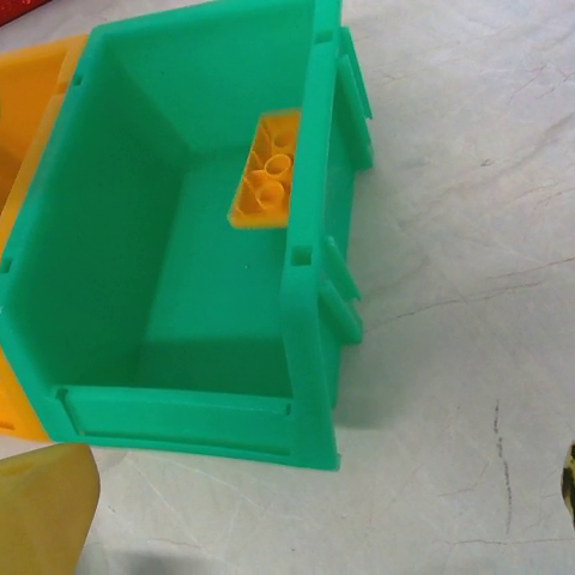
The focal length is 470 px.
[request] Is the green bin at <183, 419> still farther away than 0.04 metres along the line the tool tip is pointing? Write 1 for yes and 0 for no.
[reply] 1
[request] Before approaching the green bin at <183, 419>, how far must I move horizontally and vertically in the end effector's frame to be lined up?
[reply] Left 0.051 metres, down 0.045 metres
